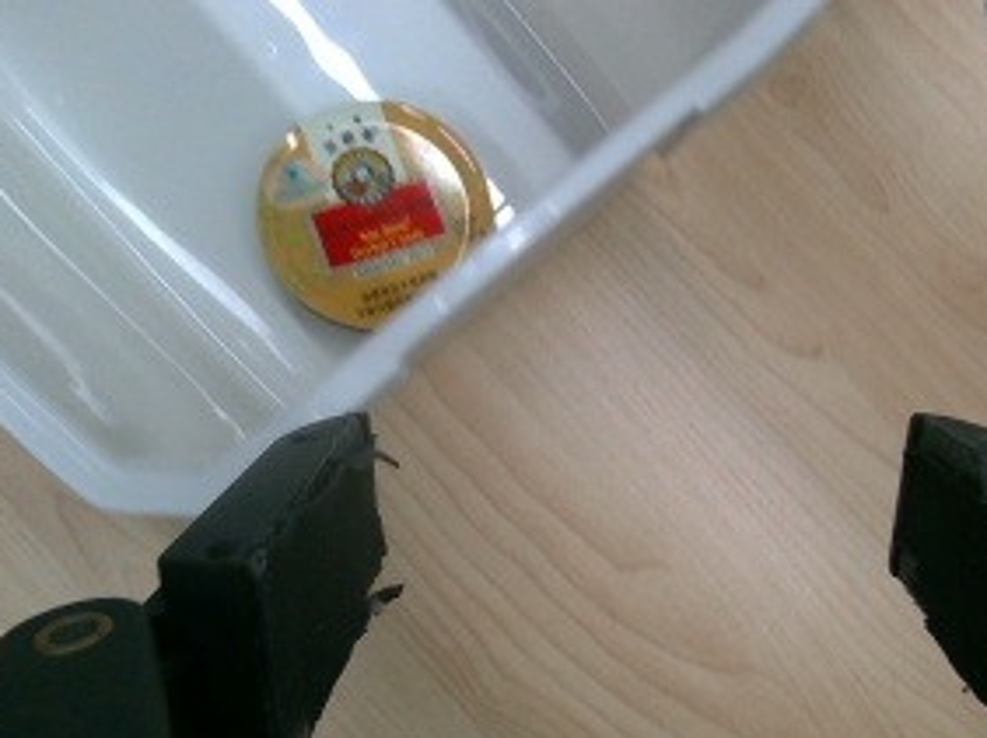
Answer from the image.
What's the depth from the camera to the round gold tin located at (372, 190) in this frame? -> Somewhere near 22.8 centimeters.
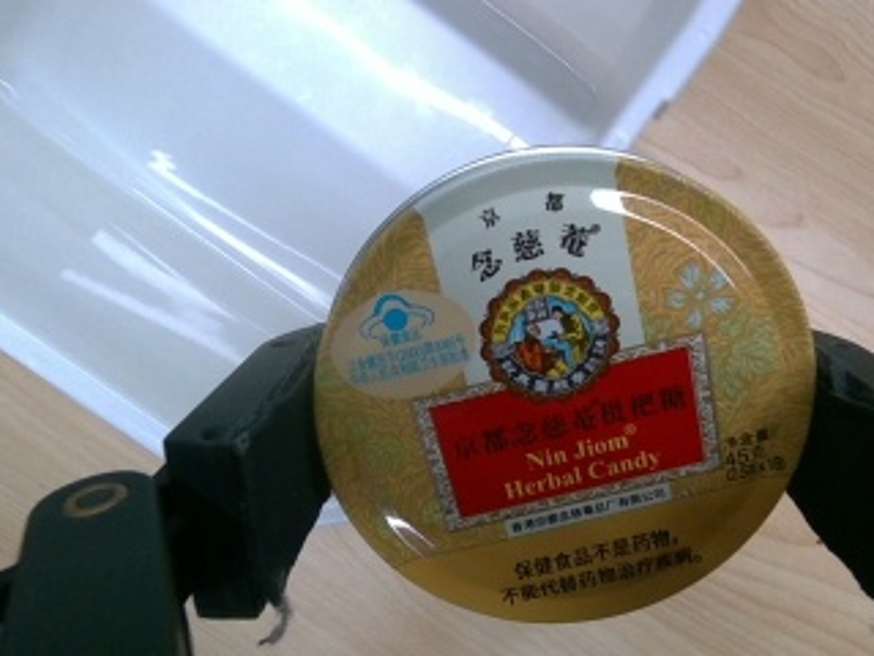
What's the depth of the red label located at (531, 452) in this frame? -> Somewhere near 7.1 centimeters.
